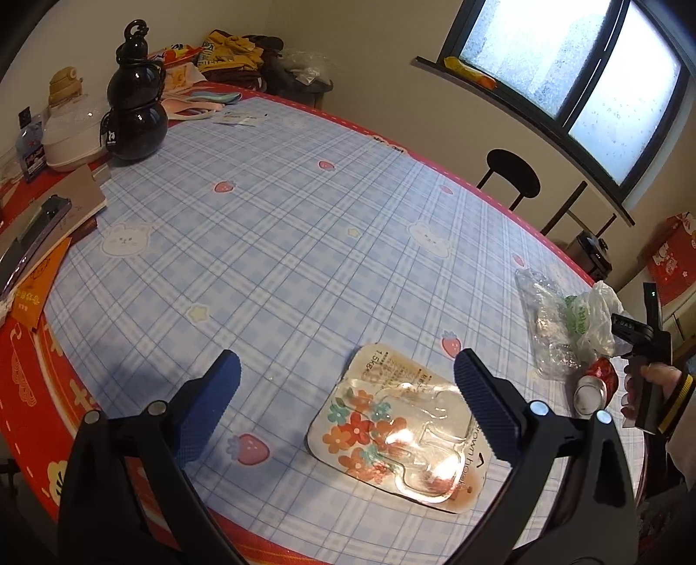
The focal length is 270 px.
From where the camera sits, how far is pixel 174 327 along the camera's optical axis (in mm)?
187

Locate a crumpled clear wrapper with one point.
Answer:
(548, 330)

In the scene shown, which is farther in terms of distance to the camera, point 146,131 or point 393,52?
point 393,52

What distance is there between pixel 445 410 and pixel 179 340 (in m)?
0.23

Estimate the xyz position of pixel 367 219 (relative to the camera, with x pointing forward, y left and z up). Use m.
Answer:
(0.334, -0.025, 0.075)

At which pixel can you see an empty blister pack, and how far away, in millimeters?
(392,435), 181 millimeters

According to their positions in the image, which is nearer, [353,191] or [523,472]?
[523,472]

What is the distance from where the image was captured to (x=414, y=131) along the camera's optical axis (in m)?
1.11

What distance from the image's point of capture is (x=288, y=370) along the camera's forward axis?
0.650 ft

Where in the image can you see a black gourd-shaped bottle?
[135,104]

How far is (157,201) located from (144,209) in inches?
0.81

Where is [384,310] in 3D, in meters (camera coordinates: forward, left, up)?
(0.258, -0.035, -0.031)

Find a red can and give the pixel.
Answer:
(596, 387)

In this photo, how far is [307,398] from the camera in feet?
0.62

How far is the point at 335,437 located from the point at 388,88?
1.30 m

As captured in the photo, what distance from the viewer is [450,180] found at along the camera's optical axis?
49.4 centimetres

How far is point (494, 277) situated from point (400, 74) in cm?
108.6

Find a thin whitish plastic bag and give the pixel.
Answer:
(596, 317)

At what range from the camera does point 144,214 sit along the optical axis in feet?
0.79

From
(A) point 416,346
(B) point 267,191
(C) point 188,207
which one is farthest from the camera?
(B) point 267,191

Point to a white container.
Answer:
[72,135]

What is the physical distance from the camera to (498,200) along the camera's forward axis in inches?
49.02

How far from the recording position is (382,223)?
337mm
